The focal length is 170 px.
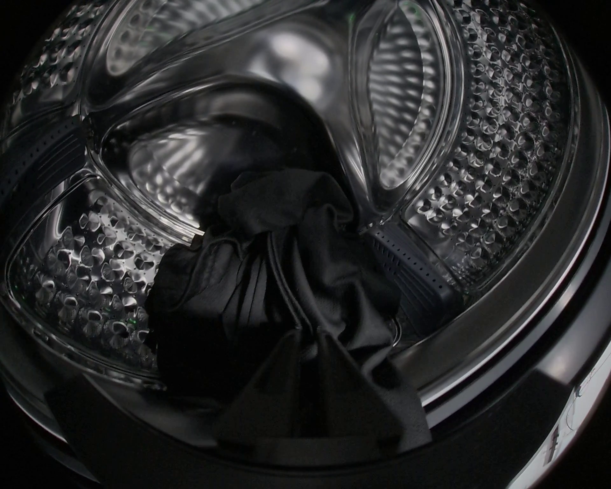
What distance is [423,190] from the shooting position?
0.237 m

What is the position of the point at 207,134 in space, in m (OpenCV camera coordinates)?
(-0.099, -0.111, 0.135)

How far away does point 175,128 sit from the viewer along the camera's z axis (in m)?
0.118

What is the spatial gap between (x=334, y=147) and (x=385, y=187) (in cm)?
13.0

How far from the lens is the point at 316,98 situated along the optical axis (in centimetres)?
12.0

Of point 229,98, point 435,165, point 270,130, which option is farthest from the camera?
point 435,165

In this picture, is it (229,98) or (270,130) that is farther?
(270,130)

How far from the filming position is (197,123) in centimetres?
12.3

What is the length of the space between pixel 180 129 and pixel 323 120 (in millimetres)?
144

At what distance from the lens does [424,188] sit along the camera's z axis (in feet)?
0.774

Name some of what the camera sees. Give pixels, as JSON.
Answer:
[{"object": "perforated steel drum", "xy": [496, 128]}, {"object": "crumpled black garment", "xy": [280, 300]}]

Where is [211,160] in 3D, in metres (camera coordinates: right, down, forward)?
(-0.102, -0.092, 0.155)

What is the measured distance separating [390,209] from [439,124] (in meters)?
0.173

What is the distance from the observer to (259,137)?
0.486 ft

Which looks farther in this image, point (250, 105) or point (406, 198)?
point (406, 198)

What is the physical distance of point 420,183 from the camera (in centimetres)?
24.0

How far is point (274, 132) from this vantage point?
0.146m

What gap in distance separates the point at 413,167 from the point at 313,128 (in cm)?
19.8
